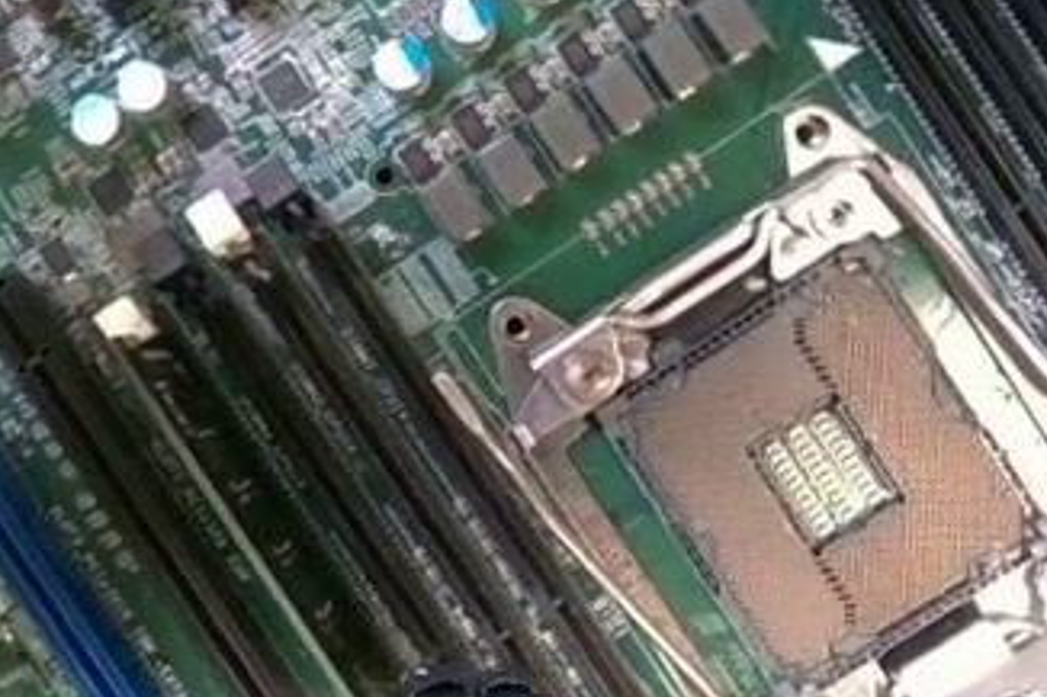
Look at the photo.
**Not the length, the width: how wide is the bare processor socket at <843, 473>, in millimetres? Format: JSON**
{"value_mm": 48}

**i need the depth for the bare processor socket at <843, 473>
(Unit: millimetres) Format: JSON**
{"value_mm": 204}

